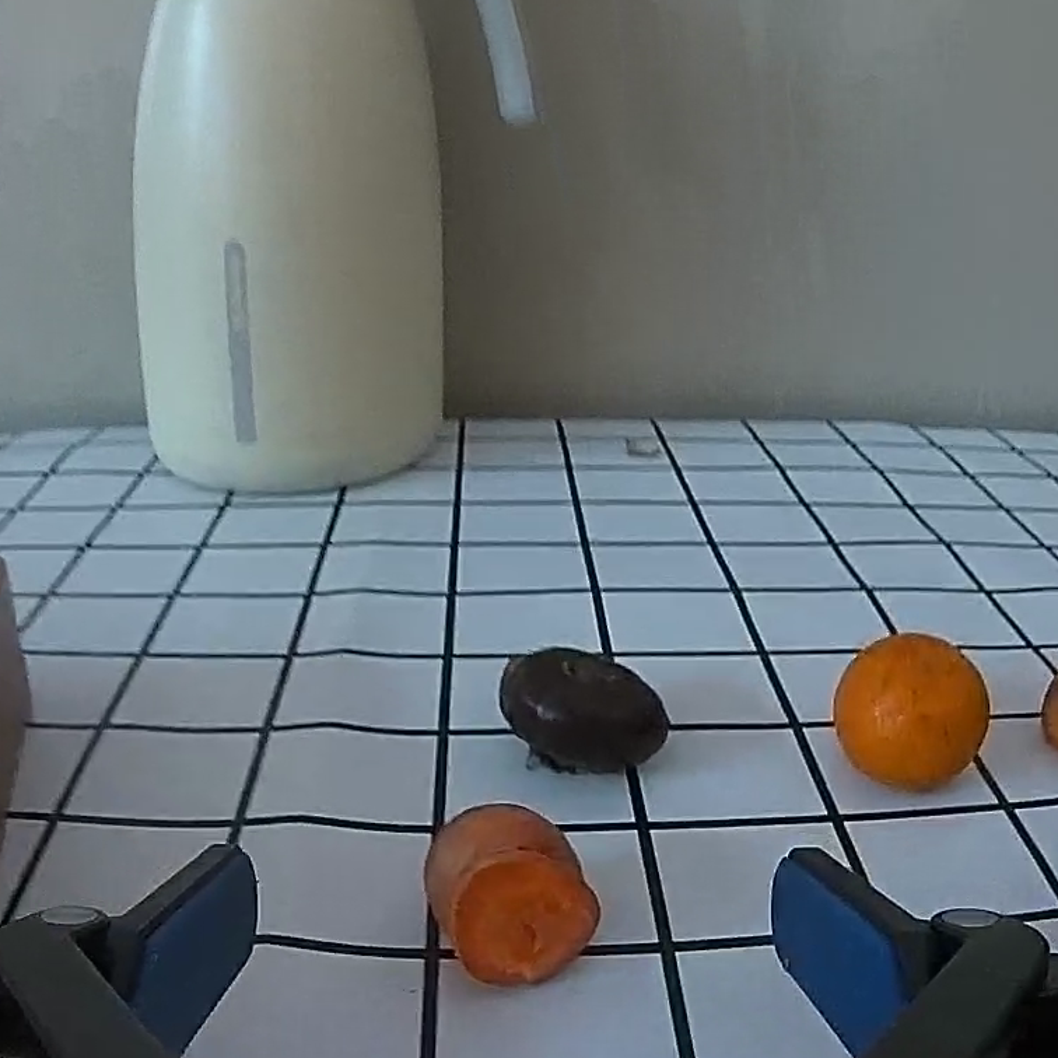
Input: hey, quick one: if someone slid the carrot stub at x=514, y=893 over to the cream thermos jug at x=294, y=186, would it be getting closer to the camera or farther from it?
Output: farther
Input: Which side of the image would the carrot stub at x=514, y=893 move toward on its way to the cream thermos jug at x=294, y=186, the left or the right?
Output: left
Input: Check this for me: is the dark round fruit at x=581, y=707 wider than 72 millimeters? Return a boolean.
Output: false
Input: From the camera's point of view, does the dark round fruit at x=581, y=707 need to move closer or farther to get to the cream thermos jug at x=294, y=186?
Output: farther
Input: Imagine someone sliding the cream thermos jug at x=294, y=186 over to the dark round fruit at x=581, y=707. Right or left, in the image?
Output: right
Input: If the robot picked up the dark round fruit at x=581, y=707, which way would it have to carry it in the image to reach the carrot stub at x=514, y=893, down or up?
Output: down
